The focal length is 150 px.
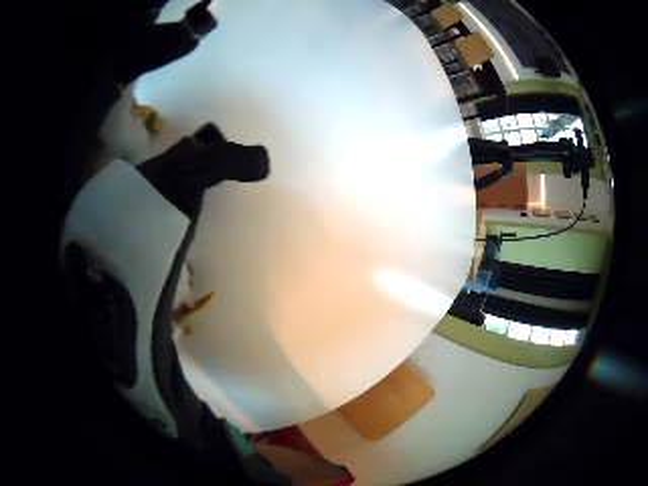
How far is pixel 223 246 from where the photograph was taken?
6.8cm

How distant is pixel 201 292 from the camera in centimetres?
6.6

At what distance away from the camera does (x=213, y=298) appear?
2.70 inches

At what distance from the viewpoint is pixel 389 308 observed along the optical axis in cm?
12.2

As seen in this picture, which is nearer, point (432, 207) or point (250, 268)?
point (250, 268)

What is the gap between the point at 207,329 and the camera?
67mm

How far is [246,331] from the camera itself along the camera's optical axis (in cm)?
7.5

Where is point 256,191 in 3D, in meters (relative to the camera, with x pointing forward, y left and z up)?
(0.073, 0.038, 0.022)

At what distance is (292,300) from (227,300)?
38mm

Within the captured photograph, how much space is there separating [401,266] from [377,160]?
0.087 metres

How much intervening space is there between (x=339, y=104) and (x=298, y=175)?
0.059m

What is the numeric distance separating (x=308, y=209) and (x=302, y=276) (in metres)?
0.039

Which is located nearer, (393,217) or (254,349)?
(254,349)

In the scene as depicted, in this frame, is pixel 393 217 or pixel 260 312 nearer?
pixel 260 312

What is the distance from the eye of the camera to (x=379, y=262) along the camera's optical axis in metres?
0.109

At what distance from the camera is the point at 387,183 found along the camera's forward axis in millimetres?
105

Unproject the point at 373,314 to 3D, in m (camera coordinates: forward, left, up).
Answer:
(0.114, -0.037, -0.067)

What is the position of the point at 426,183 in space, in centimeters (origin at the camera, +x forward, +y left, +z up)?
(12.4, -9.1, 4.7)

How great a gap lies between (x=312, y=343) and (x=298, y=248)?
0.072 m

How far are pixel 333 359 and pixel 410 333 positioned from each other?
108mm

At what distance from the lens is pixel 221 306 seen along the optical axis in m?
0.070
